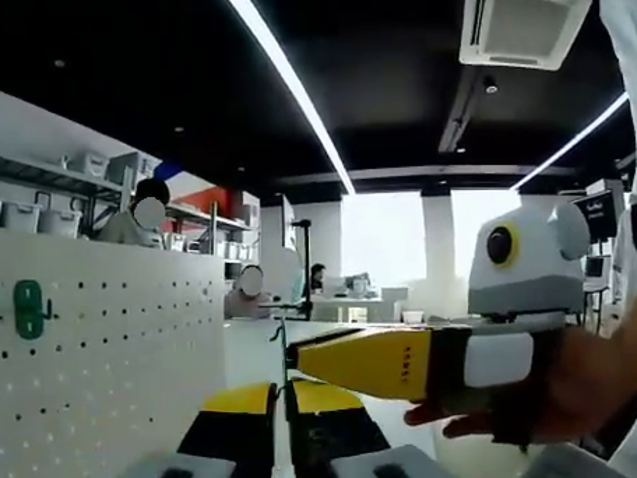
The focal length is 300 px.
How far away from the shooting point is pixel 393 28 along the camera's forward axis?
1.88 meters

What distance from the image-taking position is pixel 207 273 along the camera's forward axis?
1.242 feet

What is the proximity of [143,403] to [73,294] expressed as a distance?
0.14 m

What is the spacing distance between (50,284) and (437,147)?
4.82 m

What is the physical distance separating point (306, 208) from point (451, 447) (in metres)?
5.39

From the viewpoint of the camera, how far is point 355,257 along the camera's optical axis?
533.8 centimetres

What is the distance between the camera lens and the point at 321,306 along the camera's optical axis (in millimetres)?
3575

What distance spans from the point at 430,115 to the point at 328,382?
3866 millimetres

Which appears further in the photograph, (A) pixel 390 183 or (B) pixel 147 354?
(A) pixel 390 183

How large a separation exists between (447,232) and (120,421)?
5655mm

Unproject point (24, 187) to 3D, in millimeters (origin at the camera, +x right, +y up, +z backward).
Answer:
(-2506, 468, -1568)

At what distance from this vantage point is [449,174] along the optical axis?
17.053ft

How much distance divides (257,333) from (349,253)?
3.92 meters

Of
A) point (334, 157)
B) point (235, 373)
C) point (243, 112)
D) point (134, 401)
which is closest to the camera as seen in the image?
point (134, 401)

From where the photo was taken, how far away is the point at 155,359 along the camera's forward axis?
10.44 inches

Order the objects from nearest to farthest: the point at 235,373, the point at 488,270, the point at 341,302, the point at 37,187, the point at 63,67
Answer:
1. the point at 488,270
2. the point at 235,373
3. the point at 63,67
4. the point at 37,187
5. the point at 341,302

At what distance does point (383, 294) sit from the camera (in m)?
3.41

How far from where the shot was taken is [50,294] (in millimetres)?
152

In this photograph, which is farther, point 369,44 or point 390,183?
point 390,183

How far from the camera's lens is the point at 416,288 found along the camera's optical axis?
508.6cm

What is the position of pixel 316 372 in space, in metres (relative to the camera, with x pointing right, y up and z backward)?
(0.000, -0.051, -0.105)

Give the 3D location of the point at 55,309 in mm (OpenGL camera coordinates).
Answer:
(-199, -55, -154)
